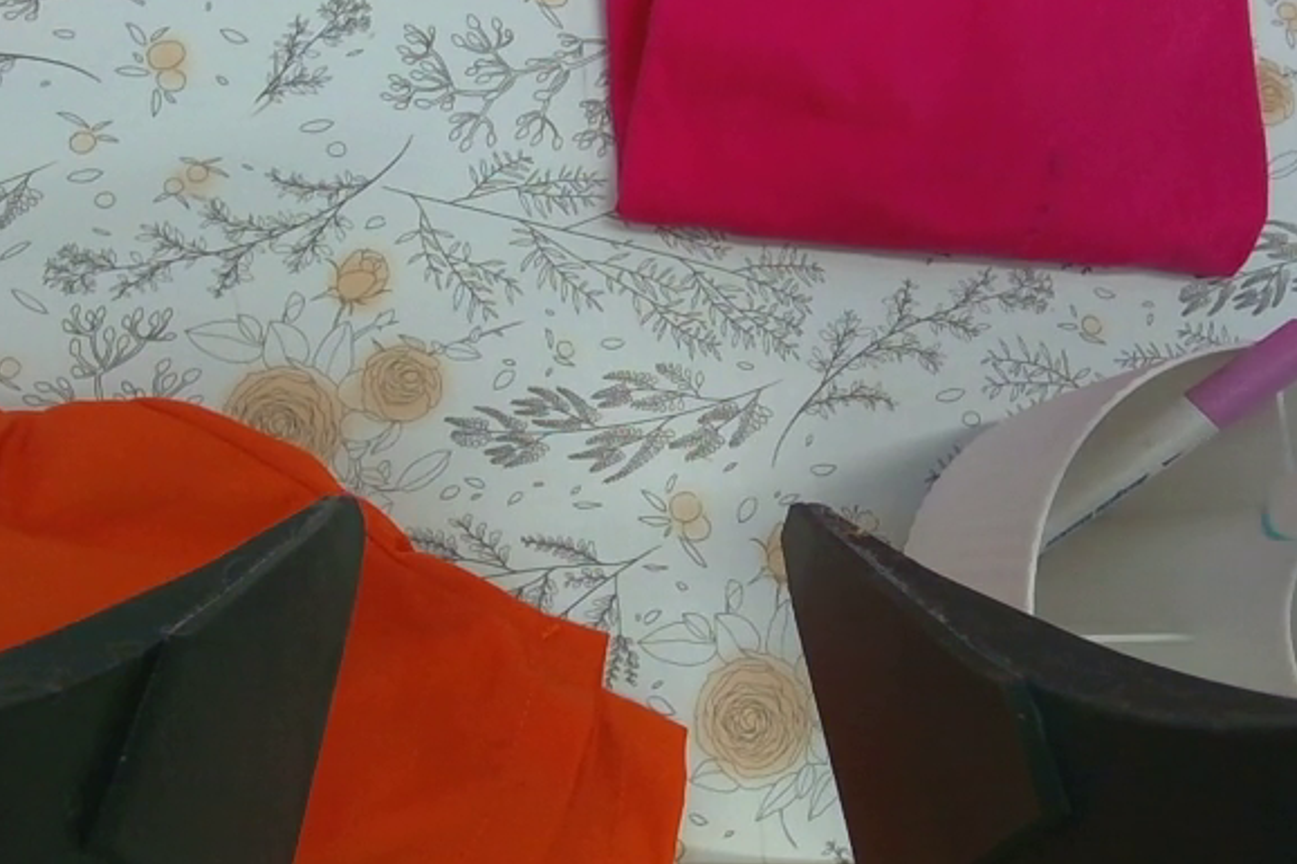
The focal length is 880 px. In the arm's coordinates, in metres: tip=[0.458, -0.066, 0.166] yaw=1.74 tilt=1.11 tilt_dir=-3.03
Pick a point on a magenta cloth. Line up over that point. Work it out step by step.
Magenta cloth: pixel (943, 59)
Spot straight below the gripper: (524, 566)
Offset right in the picture ≈ 0.147 m
Offset up in the picture ≈ 0.181 m
Picture right, in the arm's axes = (cos(yaw), sin(yaw)) = (cos(1.74), sin(1.74)) = (-0.168, 0.986)
Picture up, in the arm's axes = (-sin(yaw), cos(yaw)) = (-0.986, -0.168)
Move = offset right × picture right + offset up × picture up = 0.147 × (-0.168, 0.986) + 0.181 × (-0.986, -0.168) = (-0.203, 0.115) m
Target = tip + move = (0.458, -0.066) + (-0.203, 0.115) = (0.255, 0.049) m
Distance to move = √((-0.203)² + 0.115²) = 0.233 m
Already lined up (within 0.02 m)? 0.233 ≥ 0.02, so no
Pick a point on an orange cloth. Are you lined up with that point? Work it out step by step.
Orange cloth: pixel (499, 800)
Spot straight below the gripper: (524, 566)
Offset right in the picture ≈ -0.008 m
Offset up in the picture ≈ -0.064 m
Picture right, in the arm's axes = (cos(yaw), sin(yaw)) = (cos(1.74), sin(1.74)) = (-0.168, 0.986)
Picture up, in the arm's axes = (-sin(yaw), cos(yaw)) = (-0.986, -0.168)
Move = offset right × picture right + offset up × picture up = -0.008 × (-0.168, 0.986) + (-0.064) × (-0.986, -0.168) = (0.064, 0.003) m
Target = tip + move = (0.458, -0.066) + (0.064, 0.003) = (0.522, -0.063) m
Distance to move = √(0.064² + 0.003²) = 0.064 m
Lined up (within 0.02 m)? 0.064 ≥ 0.02, so no
